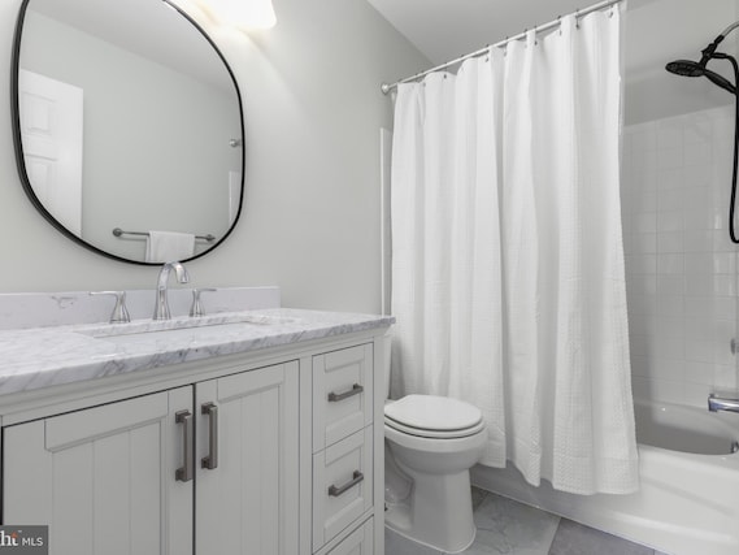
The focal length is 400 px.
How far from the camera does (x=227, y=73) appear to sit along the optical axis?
1.43 m

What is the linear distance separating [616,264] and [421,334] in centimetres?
92

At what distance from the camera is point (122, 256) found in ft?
3.83

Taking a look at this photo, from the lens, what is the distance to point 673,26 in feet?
6.88

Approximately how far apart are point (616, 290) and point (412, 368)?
3.22ft

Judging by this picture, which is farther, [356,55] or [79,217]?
[356,55]

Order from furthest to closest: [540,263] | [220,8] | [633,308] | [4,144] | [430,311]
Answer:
[633,308]
[430,311]
[540,263]
[220,8]
[4,144]

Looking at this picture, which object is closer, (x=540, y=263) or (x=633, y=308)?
(x=540, y=263)

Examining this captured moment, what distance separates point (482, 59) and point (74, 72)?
61.6 inches

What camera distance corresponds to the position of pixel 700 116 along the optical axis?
212 centimetres

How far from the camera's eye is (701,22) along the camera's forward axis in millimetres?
2029

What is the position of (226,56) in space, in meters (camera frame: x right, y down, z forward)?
(-0.51, -0.79, 1.44)

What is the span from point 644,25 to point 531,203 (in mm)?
1480

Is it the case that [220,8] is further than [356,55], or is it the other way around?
[356,55]

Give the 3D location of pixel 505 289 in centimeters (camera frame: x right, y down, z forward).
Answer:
(60, 5, 175)

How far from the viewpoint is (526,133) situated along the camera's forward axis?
1641mm

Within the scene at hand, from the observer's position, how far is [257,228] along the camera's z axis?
5.05 ft

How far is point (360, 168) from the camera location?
205 centimetres

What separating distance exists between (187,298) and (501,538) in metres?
1.47

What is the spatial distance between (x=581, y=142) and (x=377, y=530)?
1572 mm

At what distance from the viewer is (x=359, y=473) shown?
1138mm

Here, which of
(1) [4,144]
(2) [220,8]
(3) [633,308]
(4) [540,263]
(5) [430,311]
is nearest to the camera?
(1) [4,144]

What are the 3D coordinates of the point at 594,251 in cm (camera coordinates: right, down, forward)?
(87, -10, 154)
